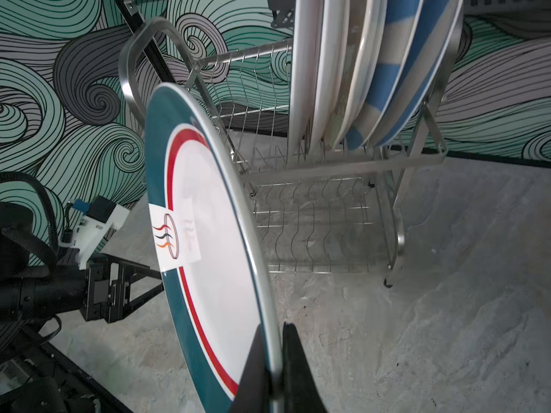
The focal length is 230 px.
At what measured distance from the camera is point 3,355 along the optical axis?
1.787 feet

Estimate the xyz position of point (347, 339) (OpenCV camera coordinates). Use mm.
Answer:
(129, 222, 419)

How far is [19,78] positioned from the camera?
489 millimetres

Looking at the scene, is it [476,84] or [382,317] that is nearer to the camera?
[382,317]

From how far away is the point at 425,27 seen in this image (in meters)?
0.159

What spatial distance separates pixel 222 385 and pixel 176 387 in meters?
0.367

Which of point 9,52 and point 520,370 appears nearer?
point 520,370

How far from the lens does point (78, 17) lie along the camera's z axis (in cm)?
55.3

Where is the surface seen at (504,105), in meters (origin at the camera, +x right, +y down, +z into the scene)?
(0.484, -0.201, 0.488)

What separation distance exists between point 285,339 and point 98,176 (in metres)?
0.780

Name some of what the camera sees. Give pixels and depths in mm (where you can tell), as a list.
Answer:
- dish rack (340, 171)
- teal-rimmed plate (207, 232): 174 mm

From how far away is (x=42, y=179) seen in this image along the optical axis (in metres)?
0.555

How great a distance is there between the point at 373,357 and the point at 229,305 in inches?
13.86

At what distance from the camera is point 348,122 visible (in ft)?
0.669

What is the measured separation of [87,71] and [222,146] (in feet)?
2.491

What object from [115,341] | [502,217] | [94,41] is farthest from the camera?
[94,41]

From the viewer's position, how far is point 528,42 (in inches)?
15.79

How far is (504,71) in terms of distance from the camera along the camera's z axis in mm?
445
